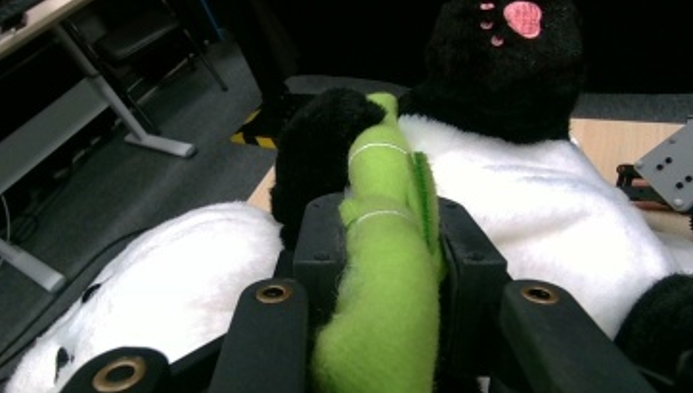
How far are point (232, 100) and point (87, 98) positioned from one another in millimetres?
657

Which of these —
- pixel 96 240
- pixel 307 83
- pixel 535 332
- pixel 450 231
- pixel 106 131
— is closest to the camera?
pixel 535 332

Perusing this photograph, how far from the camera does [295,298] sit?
2.80 inches

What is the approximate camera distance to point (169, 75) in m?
2.57

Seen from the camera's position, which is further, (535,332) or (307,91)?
(307,91)

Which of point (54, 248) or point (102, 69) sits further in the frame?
point (102, 69)

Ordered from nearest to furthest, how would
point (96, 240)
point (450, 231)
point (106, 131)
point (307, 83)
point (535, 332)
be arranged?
1. point (535, 332)
2. point (450, 231)
3. point (96, 240)
4. point (307, 83)
5. point (106, 131)

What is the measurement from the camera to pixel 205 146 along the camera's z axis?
6.426 feet

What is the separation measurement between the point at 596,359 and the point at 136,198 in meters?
2.00

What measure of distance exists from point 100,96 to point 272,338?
222.5 centimetres

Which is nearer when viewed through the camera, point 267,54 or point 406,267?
point 406,267

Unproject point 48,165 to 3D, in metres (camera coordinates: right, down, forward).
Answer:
(-1.485, -0.152, 2.062)

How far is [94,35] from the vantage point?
226.8 centimetres

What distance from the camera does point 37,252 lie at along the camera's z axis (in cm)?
174.0

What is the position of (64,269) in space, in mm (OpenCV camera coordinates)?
(-1112, 287, 1616)

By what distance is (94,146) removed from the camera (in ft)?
7.28

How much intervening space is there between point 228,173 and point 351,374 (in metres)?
1.78

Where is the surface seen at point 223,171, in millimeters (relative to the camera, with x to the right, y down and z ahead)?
(-528, -105, 1782)

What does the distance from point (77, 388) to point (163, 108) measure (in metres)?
2.55

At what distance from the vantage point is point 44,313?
1.46 meters

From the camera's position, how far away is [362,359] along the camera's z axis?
63 millimetres

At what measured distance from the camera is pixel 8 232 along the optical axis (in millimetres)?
1799

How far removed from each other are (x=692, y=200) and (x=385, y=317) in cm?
32.9
